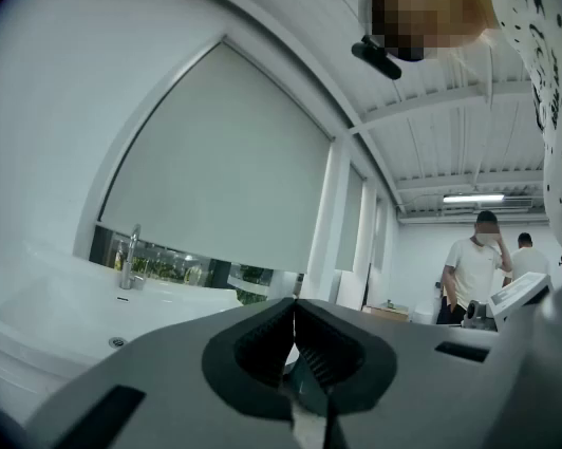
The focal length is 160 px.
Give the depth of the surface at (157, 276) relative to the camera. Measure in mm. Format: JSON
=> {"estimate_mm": 950}
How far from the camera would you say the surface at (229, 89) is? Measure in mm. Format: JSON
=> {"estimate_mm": 923}
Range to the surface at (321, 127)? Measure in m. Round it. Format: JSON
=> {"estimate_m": 1.59}
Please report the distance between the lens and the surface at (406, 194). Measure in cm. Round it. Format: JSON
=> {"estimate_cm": 279}
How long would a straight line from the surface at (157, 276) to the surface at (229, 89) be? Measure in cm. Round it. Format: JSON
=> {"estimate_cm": 141}
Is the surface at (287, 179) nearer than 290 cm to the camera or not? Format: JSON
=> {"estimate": true}
